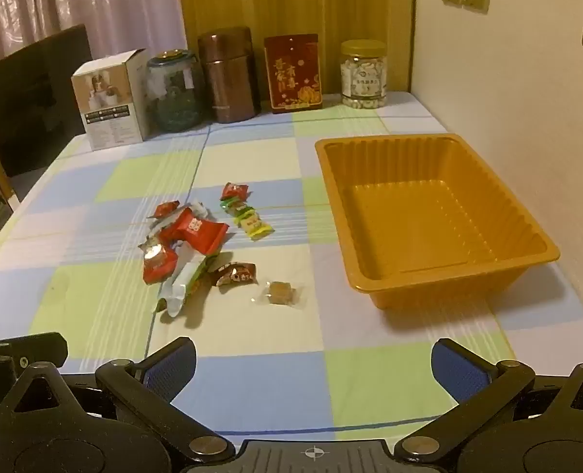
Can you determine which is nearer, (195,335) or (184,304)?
(195,335)

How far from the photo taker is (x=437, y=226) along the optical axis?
42.0 cm

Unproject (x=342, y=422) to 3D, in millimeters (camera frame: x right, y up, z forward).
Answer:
(38, -145, 254)

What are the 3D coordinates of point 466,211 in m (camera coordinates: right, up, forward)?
(0.227, 0.035, 0.434)

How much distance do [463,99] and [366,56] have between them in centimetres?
21.7

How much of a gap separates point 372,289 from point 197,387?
6.76 inches

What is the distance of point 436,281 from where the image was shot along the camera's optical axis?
0.273 meters

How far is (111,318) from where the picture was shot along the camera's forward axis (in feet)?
1.175

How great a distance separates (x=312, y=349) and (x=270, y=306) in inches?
2.56

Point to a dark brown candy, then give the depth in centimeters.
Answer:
(235, 275), 37.7 centimeters

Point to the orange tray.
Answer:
(533, 254)

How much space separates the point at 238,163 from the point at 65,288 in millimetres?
332

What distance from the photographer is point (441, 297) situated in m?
0.327

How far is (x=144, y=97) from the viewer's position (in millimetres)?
682

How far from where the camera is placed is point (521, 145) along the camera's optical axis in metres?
0.406

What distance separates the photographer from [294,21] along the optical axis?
2.235 feet

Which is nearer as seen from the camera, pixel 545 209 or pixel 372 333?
pixel 372 333

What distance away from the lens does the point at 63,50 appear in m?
0.791

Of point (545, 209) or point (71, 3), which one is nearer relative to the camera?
point (545, 209)
